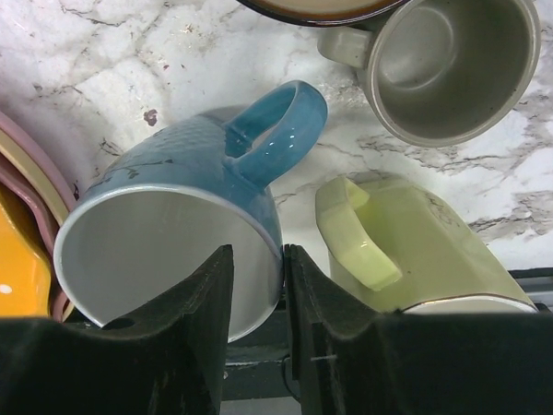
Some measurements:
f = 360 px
**Question:** Point (201, 391) — depth? Use a full sentence.
**Answer:** Relative to the camera, point (201, 391) sits at a depth of 8.9 cm.

**Question:** Which is the closer of the two, point (246, 37) or point (474, 225)? Use a full sentence.
**Answer:** Of point (246, 37) and point (474, 225), the lower depth value goes to point (246, 37).

**Question:** Identify whichever of point (46, 208) and point (277, 197) lies farther from the camera. Use a full sentence.
**Answer:** Between point (46, 208) and point (277, 197), the greater distance from the camera belongs to point (277, 197).

**Question:** ok so point (427, 124) and point (157, 313), which one is further away from the camera in this shot
Use a full sentence.
**Answer:** From the camera's viewpoint, the farther of point (427, 124) and point (157, 313) is point (427, 124).

**Question:** dist point (474, 225) to point (201, 391)? Use a full sentence.
**Answer:** The actual distance between point (474, 225) and point (201, 391) is close to 23.0 cm.

**Question:** If you stretched a string from point (157, 313) straight to point (246, 37), how long would it be? Use a full sentence.
**Answer:** The estimated distance from point (246, 37) to point (157, 313) is 15.2 cm.

